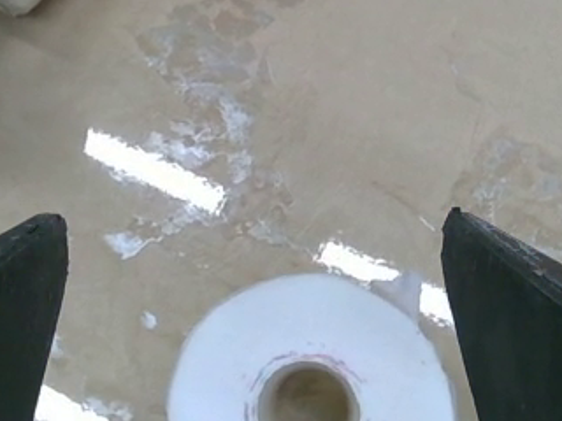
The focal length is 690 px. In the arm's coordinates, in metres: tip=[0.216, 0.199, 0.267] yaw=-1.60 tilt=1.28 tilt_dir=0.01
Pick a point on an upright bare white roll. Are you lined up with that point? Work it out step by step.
Upright bare white roll: pixel (311, 414)
Where the gripper would land if it went straight down: (296, 320)
Error right in the image: about 0.005 m
Error up in the image: about -0.035 m
Image right, in the arm's axes = (cos(yaw), sin(yaw)) = (cos(-1.60), sin(-1.60)) = (-0.029, -1.000)
Image up, in the arm's axes = (-sin(yaw), cos(yaw)) = (1.000, -0.029)
Move = error right * image right + error up * image up = 0.005 * (-0.029, -1.000) + (-0.035) * (1.000, -0.029) = (-0.035, -0.004) m
New position = tip + move = (0.216, 0.199) + (-0.035, -0.004) = (0.181, 0.195) m
Distance to move = sqrt((-0.035)^2 + (-0.004)^2) = 0.035 m
Lined up (within 0.02 m)? 0.035 >= 0.02, so no
